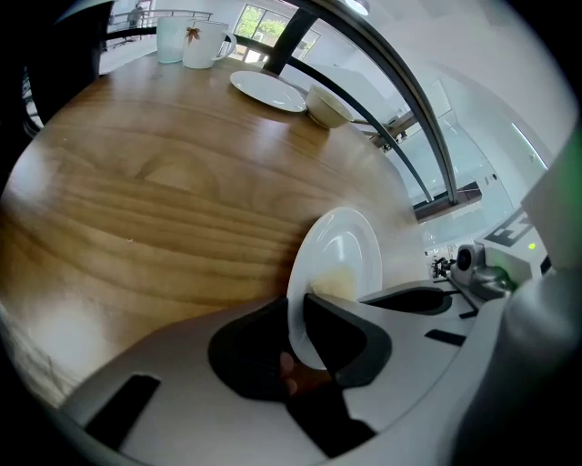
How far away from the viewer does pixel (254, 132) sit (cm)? 14 cm
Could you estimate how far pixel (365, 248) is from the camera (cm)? 16 cm
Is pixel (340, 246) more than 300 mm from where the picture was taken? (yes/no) No
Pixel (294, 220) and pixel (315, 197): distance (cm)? 5 cm
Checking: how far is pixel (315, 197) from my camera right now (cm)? 16 cm
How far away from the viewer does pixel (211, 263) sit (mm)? 89 mm
